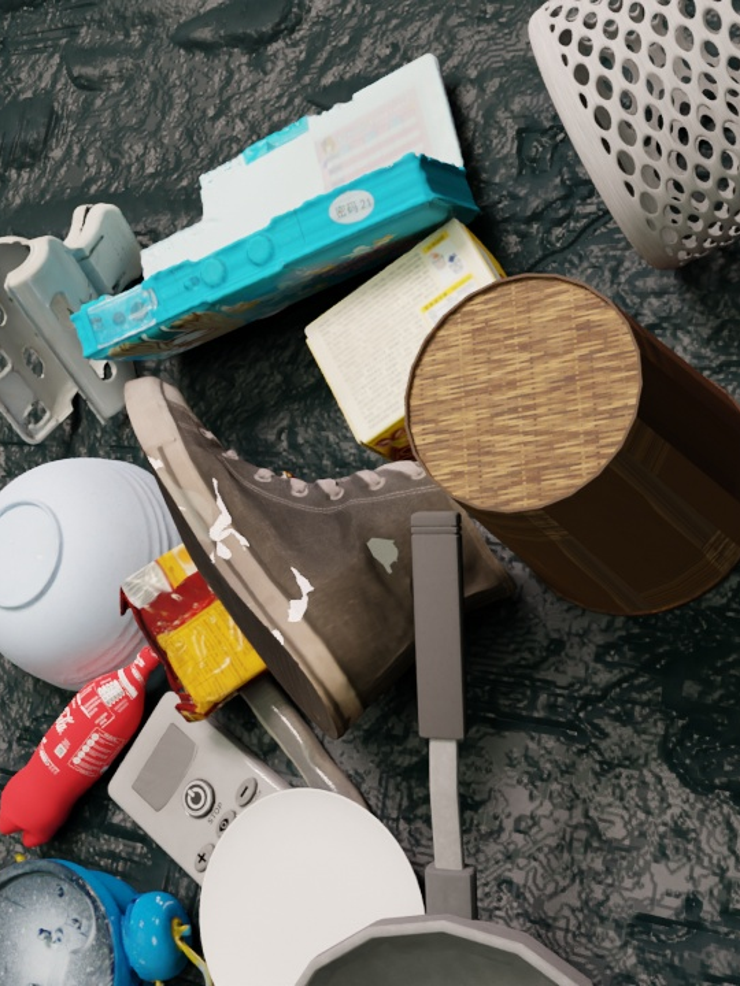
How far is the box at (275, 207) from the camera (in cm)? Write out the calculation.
Endpoints: (72, 323), (458, 138)
Real span ~ 25.2 cm
Span in the image = sqrt((458 - 72)**2 + (323 - 138)**2) = 428 px
Focal length ~ 1260 px
Depth = focal length * real span / span in the image = 1260 * 25.2 / 428 = 74.2 cm
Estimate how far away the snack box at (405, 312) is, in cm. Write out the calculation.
Endpoints: (332, 395), (503, 269)
Real span ~ 11.5 cm
Span in the image = sqrt((503 - 332)**2 + (395 - 269)**2) = 212 px
Depth = focal length * real span / span in the image = 1260 * 11.5 / 212 = 68.3 cm
